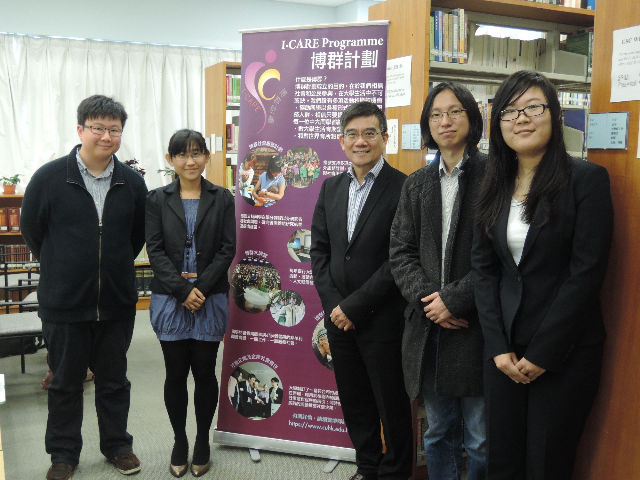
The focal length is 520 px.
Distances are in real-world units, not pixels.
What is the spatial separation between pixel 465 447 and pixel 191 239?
1.47 metres

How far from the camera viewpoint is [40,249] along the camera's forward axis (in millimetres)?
2523

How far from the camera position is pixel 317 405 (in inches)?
107

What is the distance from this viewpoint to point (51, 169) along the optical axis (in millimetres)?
2422

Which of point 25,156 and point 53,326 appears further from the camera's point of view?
point 25,156

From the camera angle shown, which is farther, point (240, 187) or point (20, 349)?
point (20, 349)

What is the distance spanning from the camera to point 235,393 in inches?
111

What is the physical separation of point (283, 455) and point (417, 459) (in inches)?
28.8

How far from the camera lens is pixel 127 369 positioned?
4277mm

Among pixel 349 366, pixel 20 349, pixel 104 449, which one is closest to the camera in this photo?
pixel 349 366

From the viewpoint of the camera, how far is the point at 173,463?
261cm

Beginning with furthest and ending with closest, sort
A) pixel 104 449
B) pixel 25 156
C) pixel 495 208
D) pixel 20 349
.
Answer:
pixel 25 156 > pixel 20 349 > pixel 104 449 > pixel 495 208

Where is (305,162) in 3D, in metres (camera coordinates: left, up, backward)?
(0.07, 0.40, -2.67)

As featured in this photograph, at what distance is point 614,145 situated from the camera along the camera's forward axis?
1597 mm

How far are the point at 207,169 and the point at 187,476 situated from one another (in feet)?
11.9

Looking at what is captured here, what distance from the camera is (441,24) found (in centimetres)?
272

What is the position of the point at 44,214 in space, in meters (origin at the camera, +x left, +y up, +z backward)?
(1.28, 0.12, -2.41)

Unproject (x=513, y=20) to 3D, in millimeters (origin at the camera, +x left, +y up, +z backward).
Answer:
(-1121, 1278, -3018)

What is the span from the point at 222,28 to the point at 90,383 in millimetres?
4767

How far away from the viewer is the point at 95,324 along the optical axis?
2.54 m

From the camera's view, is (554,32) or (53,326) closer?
(53,326)

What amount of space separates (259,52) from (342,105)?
1.77 feet

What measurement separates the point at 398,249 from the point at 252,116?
4.07 feet
